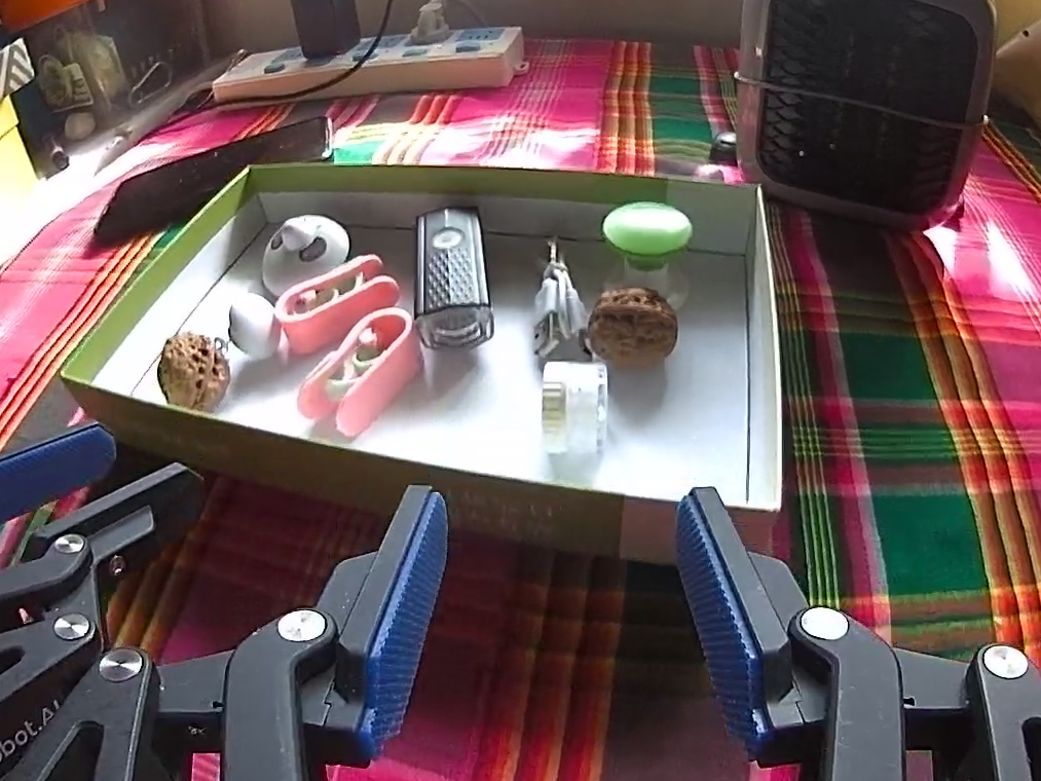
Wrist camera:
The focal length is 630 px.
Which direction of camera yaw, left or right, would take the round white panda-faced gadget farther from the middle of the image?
right
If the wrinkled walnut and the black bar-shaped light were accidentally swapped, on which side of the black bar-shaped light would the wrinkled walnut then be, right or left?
right
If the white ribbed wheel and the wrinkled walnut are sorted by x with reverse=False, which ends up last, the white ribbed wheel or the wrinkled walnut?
the white ribbed wheel
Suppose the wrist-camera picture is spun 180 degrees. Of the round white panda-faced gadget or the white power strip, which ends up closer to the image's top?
the round white panda-faced gadget
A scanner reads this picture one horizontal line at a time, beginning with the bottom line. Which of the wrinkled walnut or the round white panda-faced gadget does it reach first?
the wrinkled walnut
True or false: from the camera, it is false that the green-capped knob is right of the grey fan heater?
true
